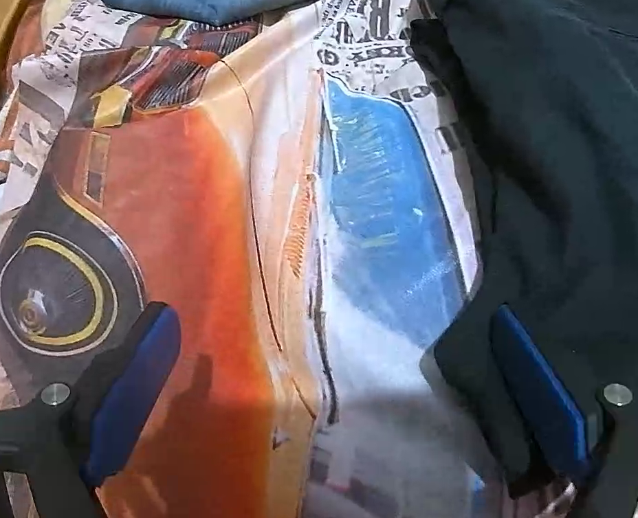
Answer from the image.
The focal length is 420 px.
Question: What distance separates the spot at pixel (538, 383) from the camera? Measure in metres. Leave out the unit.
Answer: 0.082

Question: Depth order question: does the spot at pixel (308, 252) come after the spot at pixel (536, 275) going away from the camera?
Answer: yes

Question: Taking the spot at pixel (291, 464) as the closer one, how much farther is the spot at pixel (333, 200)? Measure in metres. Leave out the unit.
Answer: 0.052

